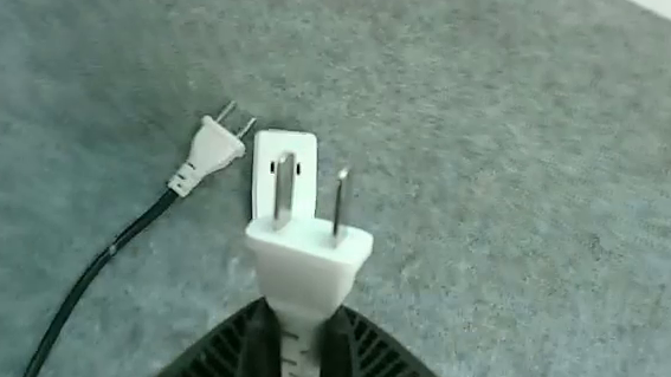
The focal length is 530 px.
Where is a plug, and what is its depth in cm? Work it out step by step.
Pixel: (215, 147)
Endpoints: (191, 140), (231, 161)
Size in the image = sqrt((231 - 191)^2 + (161 - 140)^2) = 45 px
Actual size ≈ 2.1 cm
Distance = focal length * actual size / size in the image = 530 * 2.1 / 45 = 24.7 cm
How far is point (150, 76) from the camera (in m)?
0.271
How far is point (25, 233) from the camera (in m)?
0.241
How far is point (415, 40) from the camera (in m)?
0.301
